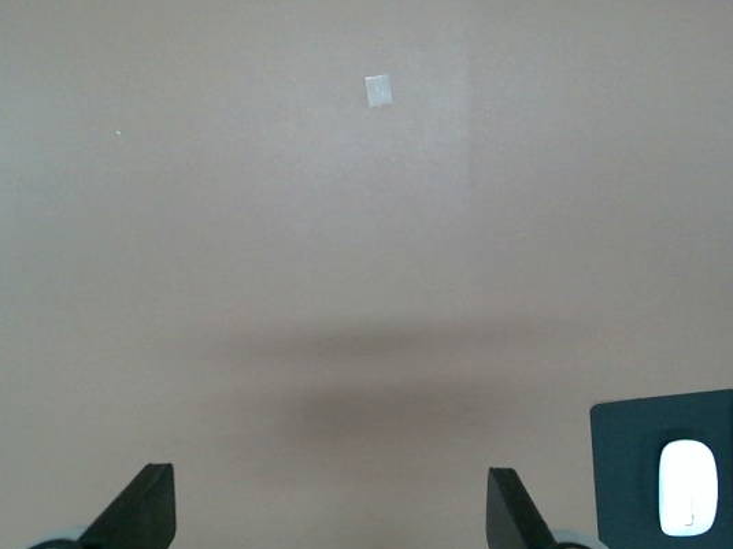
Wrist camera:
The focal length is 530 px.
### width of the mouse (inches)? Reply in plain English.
The breadth of the mouse is about 2.4 in.

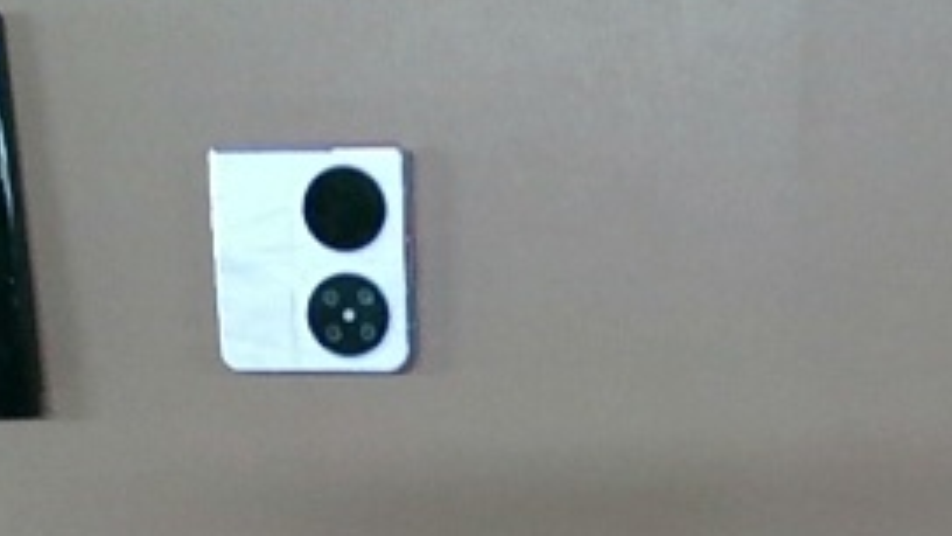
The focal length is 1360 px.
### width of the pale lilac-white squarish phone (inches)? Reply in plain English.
The breadth of the pale lilac-white squarish phone is about 3.0 in.

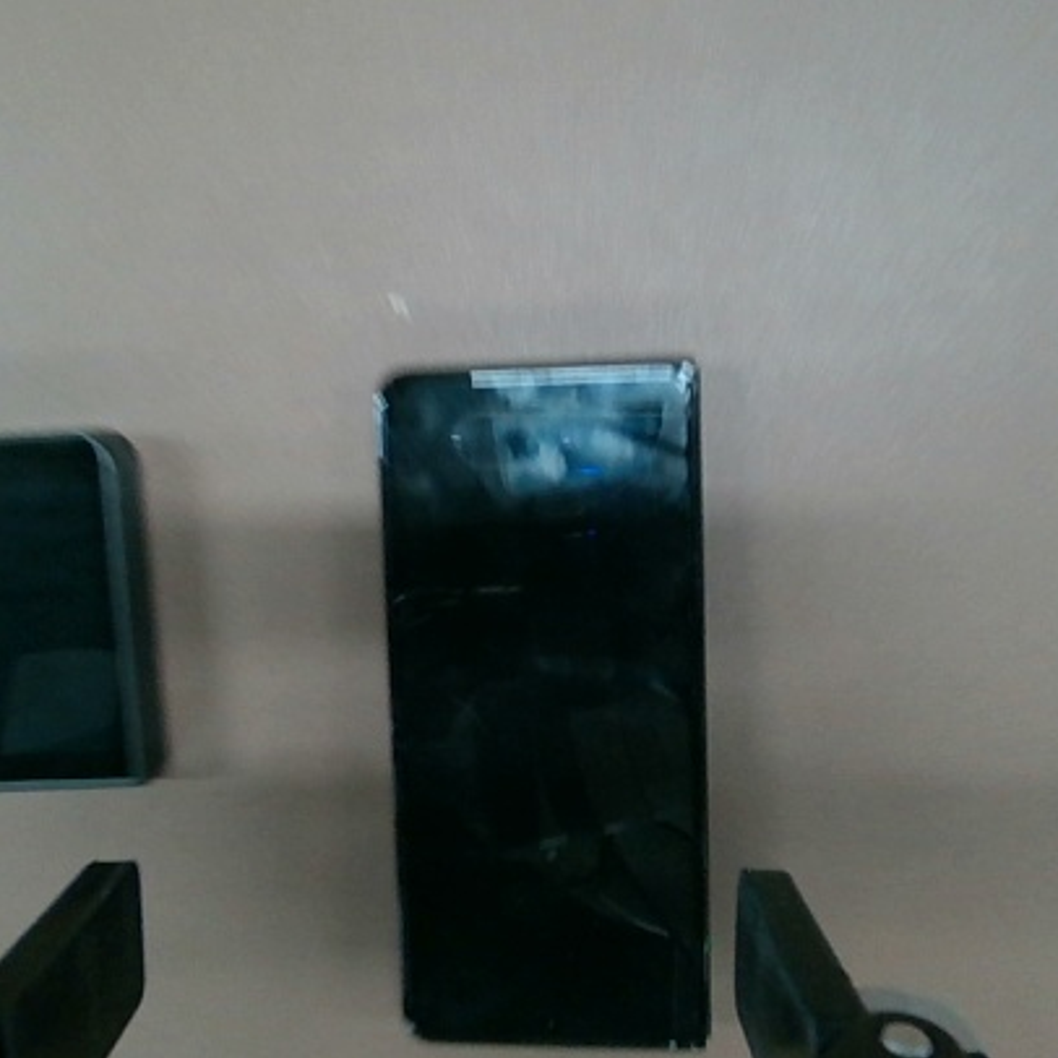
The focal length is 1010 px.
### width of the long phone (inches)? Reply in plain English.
The breadth of the long phone is about 2.7 in.

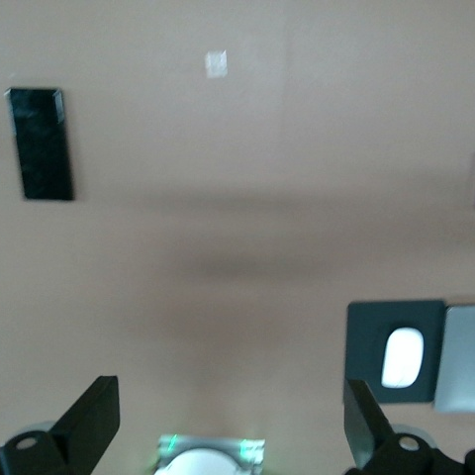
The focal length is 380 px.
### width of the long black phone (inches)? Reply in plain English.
The breadth of the long black phone is about 3.0 in.

